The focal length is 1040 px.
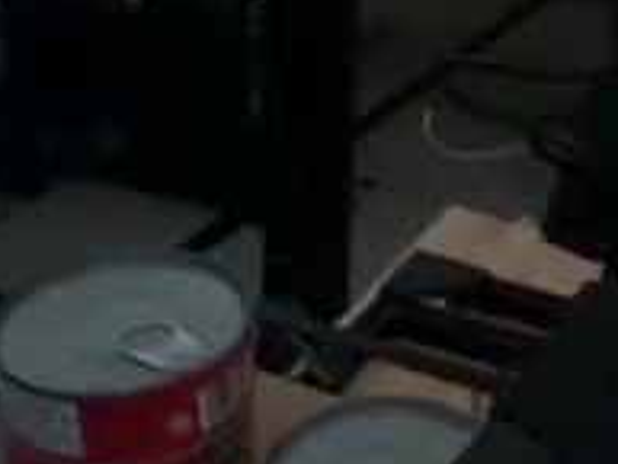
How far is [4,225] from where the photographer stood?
249.9 cm

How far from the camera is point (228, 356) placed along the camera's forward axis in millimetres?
365

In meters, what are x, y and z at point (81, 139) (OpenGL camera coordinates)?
(-0.510, 0.222, -2.596)

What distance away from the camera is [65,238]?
2446 mm

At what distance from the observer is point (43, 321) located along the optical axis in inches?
14.93

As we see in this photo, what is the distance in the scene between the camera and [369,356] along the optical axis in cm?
65.1

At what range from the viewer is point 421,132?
3.002m

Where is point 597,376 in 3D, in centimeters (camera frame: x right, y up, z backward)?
(2.3, -1.1, -8.0)

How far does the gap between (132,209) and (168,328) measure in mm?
2204

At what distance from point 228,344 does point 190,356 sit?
0.013 m

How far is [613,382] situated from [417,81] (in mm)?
3286

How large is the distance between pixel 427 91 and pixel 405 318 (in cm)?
260.5

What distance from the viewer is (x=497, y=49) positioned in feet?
11.747

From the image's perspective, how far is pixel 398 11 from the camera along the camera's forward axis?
12.829 ft

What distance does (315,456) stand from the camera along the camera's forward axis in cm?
35.6

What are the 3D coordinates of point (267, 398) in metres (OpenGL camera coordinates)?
(-0.014, -0.065, -0.428)
